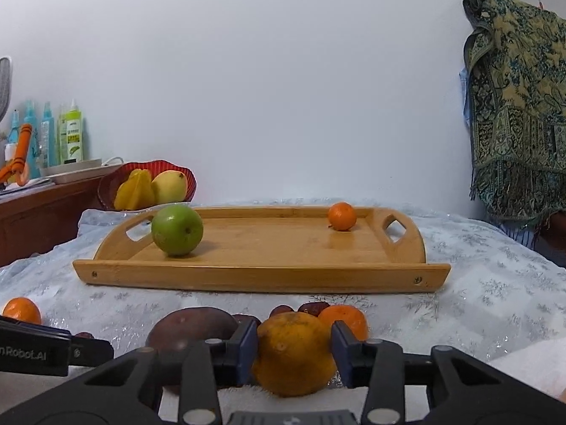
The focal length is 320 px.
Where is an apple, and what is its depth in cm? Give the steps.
Pixel: (177, 224)
Opposite edges: (160, 249), (193, 209)
Apparent size = √((193 - 160)² + (249 - 209)²) = 52 px
Physical size ≈ 5.7 cm
Depth = focal length · physical size / apparent size = 320 · 5.7 / 52 = 35.1 cm
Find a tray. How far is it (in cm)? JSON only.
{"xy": [257, 249], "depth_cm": 36.6}
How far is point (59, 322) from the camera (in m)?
0.225
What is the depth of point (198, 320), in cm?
17.3
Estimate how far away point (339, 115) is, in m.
0.735
